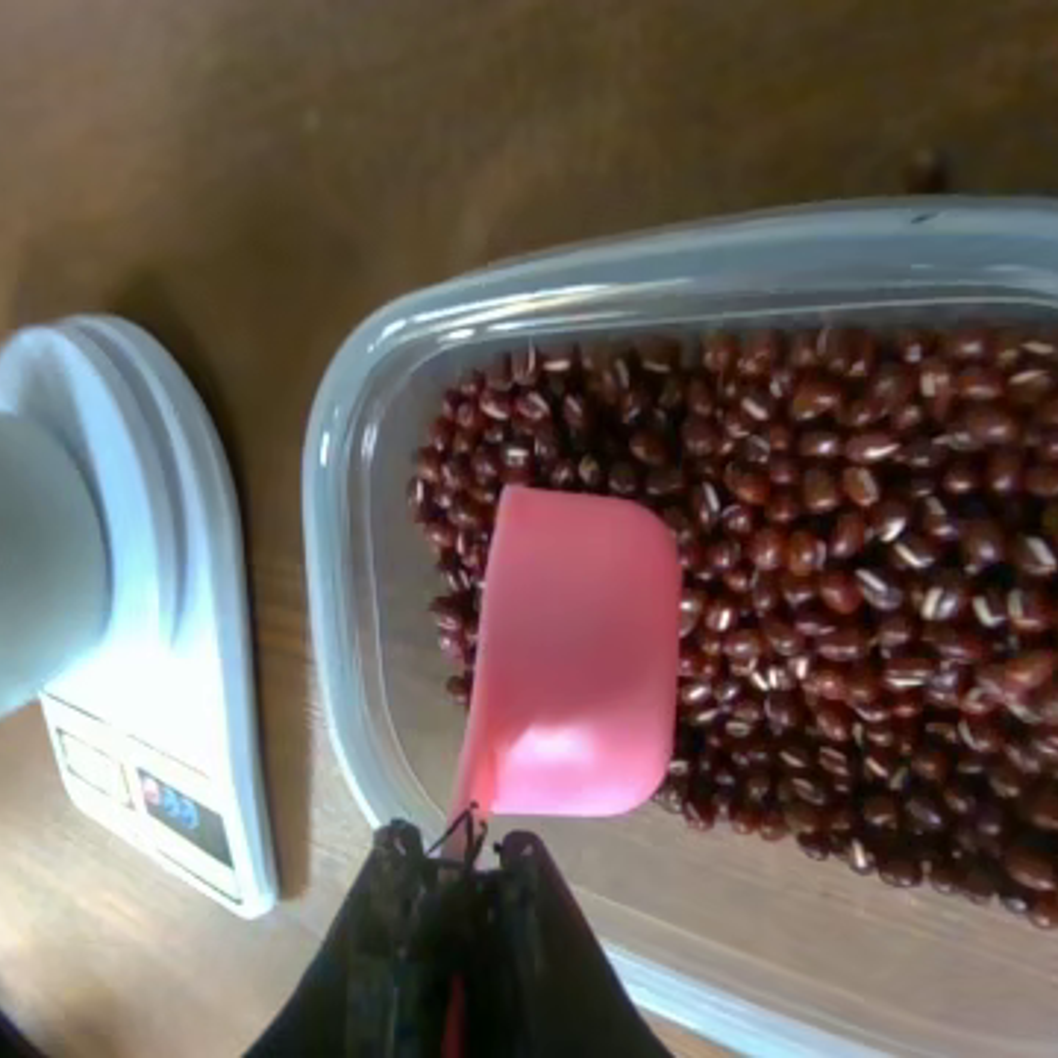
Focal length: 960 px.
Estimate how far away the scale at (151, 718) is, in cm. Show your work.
Real size ≈ 22.2 cm
Edges: (82, 319), (196, 886)
Size in pixels = √((196 - 82)² + (886 - 319)²) = 578 px
Distance = focal length × real size / size in pixels = 960 × 22.2 / 578 = 36.9 cm
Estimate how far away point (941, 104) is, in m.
0.169
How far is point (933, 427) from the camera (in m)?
0.141
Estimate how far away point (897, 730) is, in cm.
15.7
